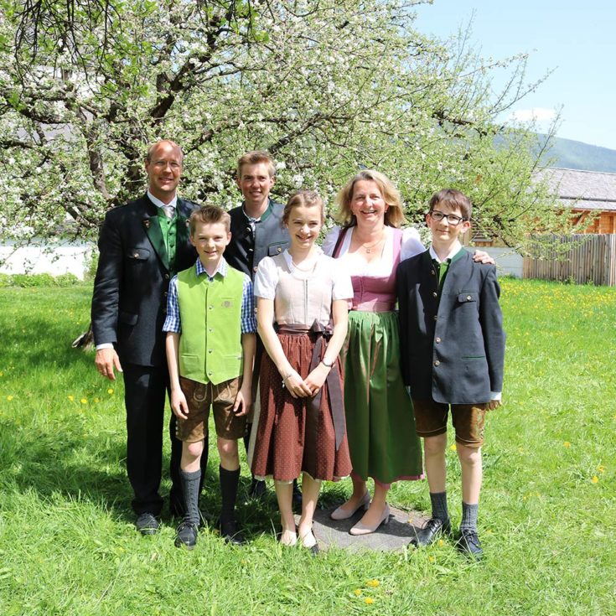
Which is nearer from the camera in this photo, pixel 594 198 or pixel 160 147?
pixel 160 147

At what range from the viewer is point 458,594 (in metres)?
3.05

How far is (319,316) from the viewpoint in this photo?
10.9 feet

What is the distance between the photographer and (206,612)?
283 centimetres

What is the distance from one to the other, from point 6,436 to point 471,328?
364 cm

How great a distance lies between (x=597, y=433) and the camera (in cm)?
551

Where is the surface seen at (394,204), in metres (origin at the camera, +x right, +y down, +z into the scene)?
(0.49, -0.58, 3.65)

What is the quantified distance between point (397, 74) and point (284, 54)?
1722 millimetres

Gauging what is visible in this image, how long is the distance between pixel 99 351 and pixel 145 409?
414mm

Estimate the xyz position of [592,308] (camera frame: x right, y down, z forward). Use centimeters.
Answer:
(568, 2, 1298)

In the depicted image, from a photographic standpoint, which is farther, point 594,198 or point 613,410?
point 594,198

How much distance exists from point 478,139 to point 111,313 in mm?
8564

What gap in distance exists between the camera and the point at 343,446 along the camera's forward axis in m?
3.37

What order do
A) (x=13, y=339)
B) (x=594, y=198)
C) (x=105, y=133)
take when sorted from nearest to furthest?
(x=105, y=133)
(x=13, y=339)
(x=594, y=198)

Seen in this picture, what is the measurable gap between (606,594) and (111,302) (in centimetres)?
285

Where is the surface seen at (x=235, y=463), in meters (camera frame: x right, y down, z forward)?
(-0.39, 0.85, 3.53)

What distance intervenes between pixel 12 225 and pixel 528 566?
19.0 ft

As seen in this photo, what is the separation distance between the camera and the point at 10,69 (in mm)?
6266

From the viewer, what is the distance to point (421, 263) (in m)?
3.45

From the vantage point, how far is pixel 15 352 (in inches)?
301

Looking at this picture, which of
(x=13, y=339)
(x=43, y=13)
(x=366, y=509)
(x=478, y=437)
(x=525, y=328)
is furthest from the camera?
(x=525, y=328)

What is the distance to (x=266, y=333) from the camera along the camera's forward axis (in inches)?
128
